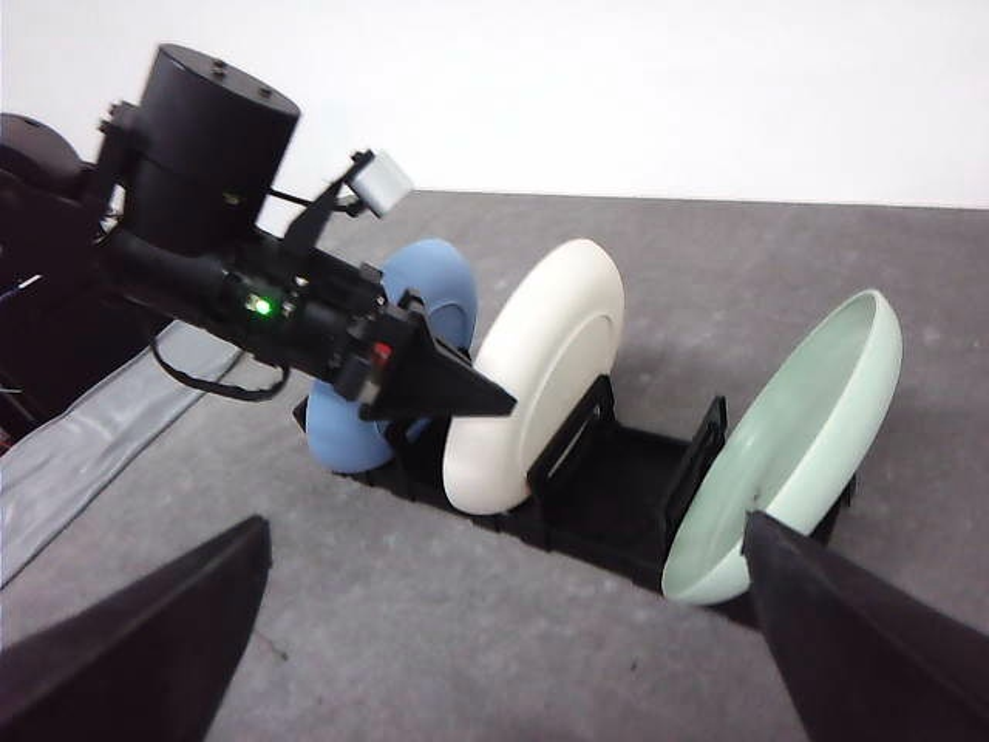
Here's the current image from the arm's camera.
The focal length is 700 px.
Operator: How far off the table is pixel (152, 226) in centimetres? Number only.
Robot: 30.9
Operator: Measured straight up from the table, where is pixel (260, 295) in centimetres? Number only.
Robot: 26.2
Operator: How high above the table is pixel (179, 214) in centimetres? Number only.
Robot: 31.1
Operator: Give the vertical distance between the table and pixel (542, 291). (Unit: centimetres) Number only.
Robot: 19.5
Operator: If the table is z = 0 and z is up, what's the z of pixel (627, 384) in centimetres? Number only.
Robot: 0.0
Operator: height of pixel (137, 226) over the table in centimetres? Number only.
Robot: 31.1
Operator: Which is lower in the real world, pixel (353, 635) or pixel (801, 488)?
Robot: pixel (353, 635)
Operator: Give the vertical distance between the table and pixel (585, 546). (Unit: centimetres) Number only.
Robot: 2.0
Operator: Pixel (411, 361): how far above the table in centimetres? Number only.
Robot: 20.1
